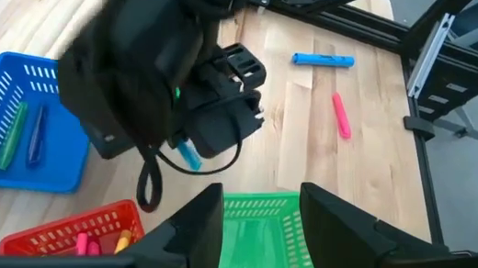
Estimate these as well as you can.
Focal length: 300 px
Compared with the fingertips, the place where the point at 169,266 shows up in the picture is lower.
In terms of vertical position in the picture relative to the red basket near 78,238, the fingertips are further up.
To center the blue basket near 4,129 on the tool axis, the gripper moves 27.6 cm left and 4.1 cm down.
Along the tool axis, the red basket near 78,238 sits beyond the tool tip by 14.5 cm.
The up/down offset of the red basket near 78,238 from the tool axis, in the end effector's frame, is 12.8 cm down.
